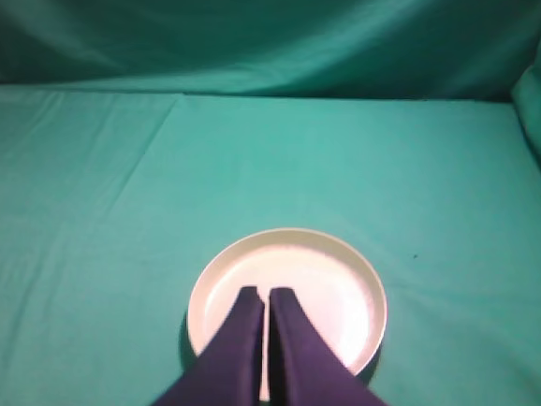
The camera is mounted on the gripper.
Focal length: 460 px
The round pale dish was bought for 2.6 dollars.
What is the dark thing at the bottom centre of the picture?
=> The gripper's two fingers
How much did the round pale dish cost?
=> The round pale dish cost 2.6 dollars.
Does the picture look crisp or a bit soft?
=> A bit soft and blurry
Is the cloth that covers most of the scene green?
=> Yes, it's green.
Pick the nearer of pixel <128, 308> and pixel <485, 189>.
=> Pixel <128, 308> is in front.
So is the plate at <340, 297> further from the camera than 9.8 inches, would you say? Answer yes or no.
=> Yes.
